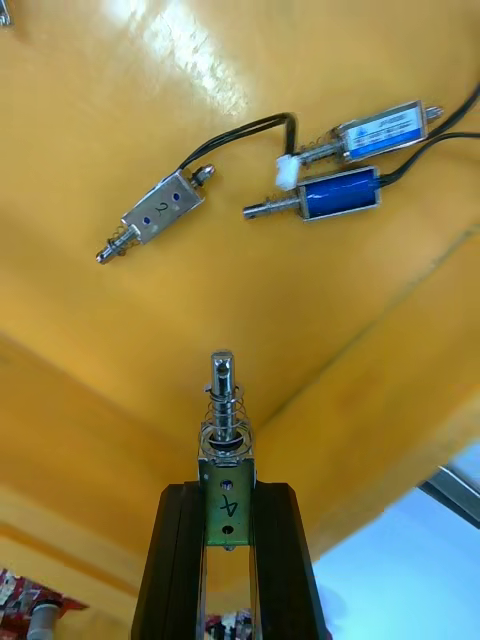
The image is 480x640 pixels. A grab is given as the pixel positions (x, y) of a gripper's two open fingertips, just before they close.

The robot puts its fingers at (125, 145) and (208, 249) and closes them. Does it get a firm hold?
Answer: Yes

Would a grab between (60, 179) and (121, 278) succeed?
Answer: No

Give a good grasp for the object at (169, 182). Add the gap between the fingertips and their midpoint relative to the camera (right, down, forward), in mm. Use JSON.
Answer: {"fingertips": [[134, 164], [197, 238]], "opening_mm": 38, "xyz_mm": [-26, -44, 159]}

